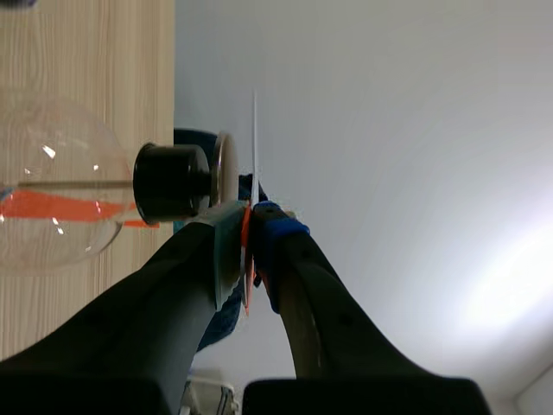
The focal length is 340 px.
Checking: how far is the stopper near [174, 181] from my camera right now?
~0.147 meters
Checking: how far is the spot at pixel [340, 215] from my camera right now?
~1.212 meters
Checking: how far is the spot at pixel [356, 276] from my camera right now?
~1.418 meters
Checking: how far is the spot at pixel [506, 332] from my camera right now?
~1.673 meters
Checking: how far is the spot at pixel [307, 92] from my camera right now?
~0.961 meters
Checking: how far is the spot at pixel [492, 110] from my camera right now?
~0.982 meters
